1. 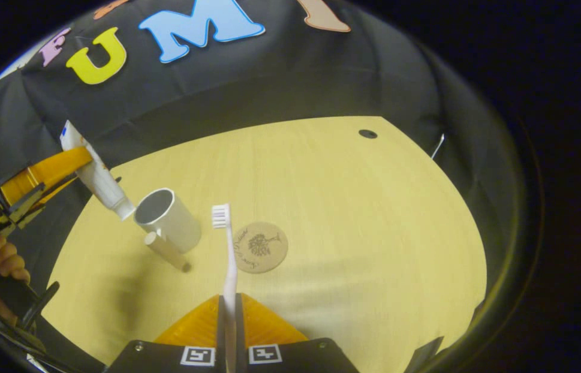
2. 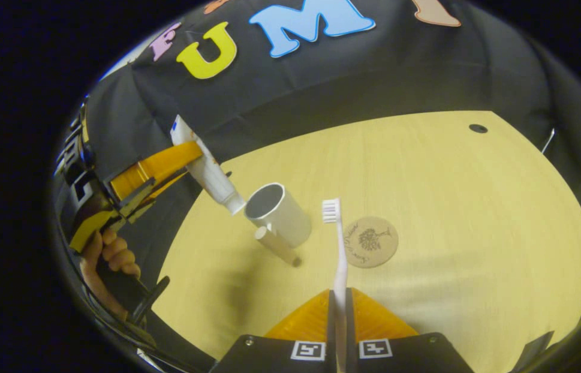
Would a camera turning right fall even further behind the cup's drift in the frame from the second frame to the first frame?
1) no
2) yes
2

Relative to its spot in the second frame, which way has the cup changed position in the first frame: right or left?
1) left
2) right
1

